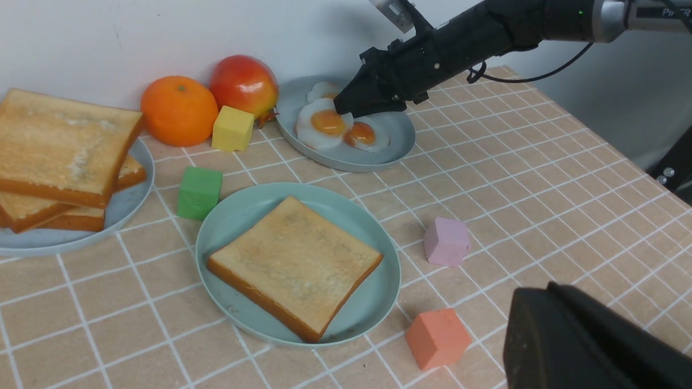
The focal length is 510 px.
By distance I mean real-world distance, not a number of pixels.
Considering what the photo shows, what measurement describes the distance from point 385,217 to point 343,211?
0.065 m

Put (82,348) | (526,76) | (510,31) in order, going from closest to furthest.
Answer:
(82,348)
(510,31)
(526,76)

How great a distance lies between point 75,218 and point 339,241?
0.781 ft

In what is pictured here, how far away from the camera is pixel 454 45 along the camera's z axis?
1.730 ft

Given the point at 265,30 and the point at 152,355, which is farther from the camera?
the point at 265,30

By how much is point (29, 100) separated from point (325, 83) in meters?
0.353

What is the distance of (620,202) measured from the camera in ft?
2.570

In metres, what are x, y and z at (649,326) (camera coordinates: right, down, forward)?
(0.345, 0.150, 0.578)

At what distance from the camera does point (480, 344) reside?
49.3cm

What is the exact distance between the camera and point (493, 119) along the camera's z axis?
889 millimetres

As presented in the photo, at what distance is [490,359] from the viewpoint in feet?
1.579

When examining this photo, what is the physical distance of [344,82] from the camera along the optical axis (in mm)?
729

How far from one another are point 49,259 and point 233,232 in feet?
0.518

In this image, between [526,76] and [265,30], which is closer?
[265,30]

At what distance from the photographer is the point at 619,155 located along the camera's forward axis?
901 millimetres

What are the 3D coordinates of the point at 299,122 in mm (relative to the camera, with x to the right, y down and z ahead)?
(-57, -90, 633)

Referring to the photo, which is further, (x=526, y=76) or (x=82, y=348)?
(x=526, y=76)

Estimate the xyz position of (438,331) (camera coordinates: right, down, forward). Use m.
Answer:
(0.081, 0.120, 0.443)

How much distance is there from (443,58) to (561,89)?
0.714m

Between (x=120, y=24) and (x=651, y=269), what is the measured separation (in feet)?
2.277

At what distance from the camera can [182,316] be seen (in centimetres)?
42.6

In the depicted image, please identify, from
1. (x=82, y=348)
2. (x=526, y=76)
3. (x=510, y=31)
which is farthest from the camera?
(x=526, y=76)

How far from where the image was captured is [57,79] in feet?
1.647
